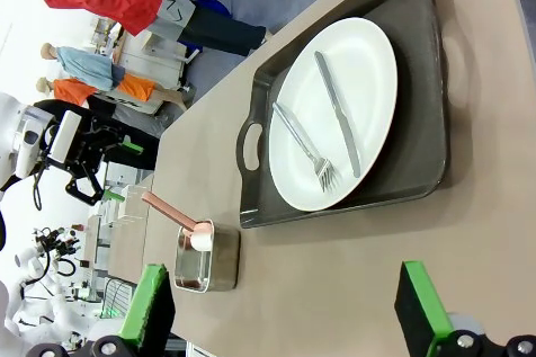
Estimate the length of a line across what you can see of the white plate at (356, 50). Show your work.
Actual size ≈ 25.5 cm
Edge pixels: (301, 210), (364, 19)
Apparent size = √((364 − 301)² + (210 − 19)²) = 201 px
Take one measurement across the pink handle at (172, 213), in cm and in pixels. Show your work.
Actual size ≈ 10.8 cm
Edge pixels: (143, 194), (194, 227)
Apparent size = √((194 − 143)² + (227 − 194)²) = 61 px
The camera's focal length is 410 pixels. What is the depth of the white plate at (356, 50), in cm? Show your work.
Distance from the camera = focal length × actual size ÷ apparent size = 410 × 25.5 ÷ 201 = 52.0 cm
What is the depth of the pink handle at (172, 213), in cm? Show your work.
Distance from the camera = focal length × actual size ÷ apparent size = 410 × 10.8 ÷ 61 = 72.6 cm
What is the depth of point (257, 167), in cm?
68.6
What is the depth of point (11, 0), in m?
4.07
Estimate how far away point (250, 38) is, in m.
2.56
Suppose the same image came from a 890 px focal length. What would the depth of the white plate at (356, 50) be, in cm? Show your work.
Distance from the camera = focal length × actual size ÷ apparent size = 890 × 25.5 ÷ 201 = 112.9 cm
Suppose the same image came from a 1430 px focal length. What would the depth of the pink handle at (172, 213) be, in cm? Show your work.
Distance from the camera = focal length × actual size ÷ apparent size = 1430 × 10.8 ÷ 61 = 253.2 cm
